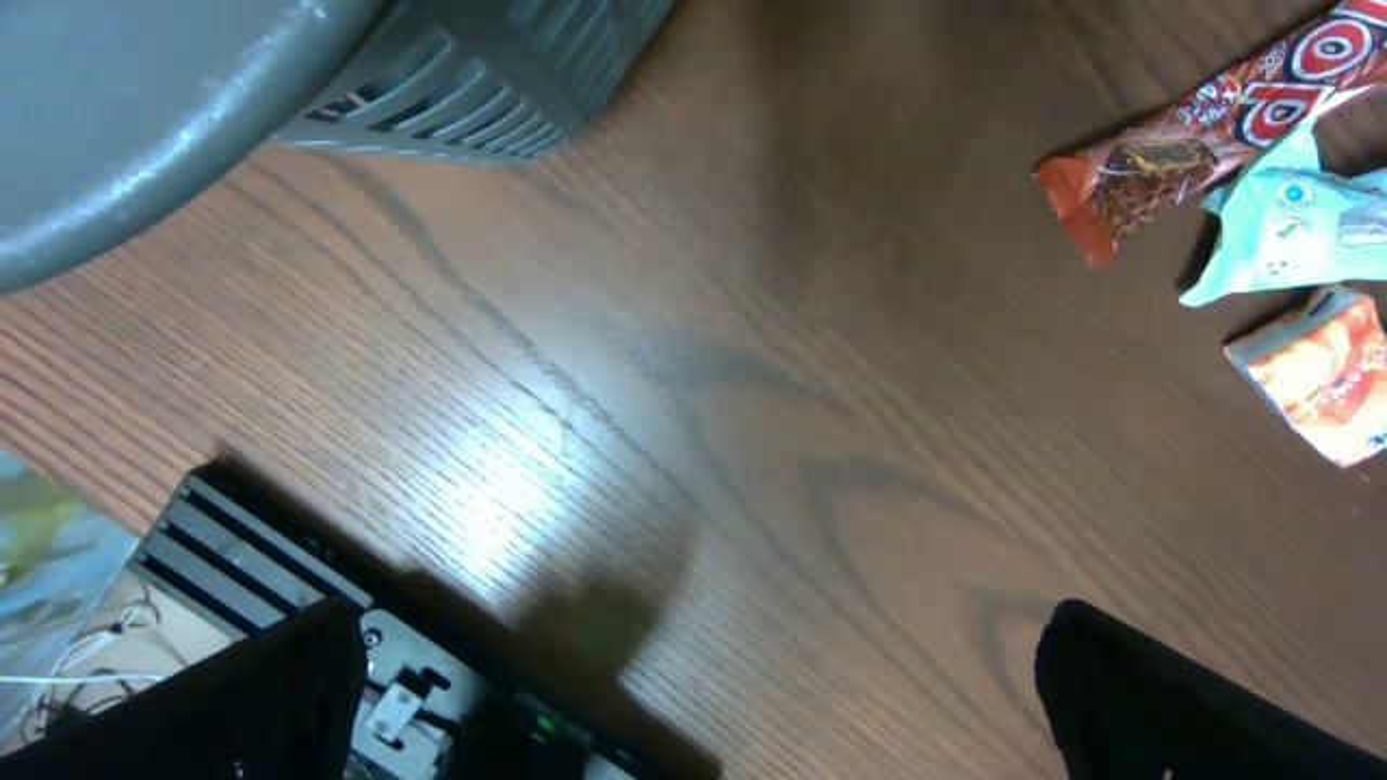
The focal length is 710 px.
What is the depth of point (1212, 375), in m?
0.332
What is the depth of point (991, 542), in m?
0.347
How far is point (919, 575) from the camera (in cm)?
35.0
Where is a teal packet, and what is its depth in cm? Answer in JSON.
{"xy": [1303, 239], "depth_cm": 28.3}
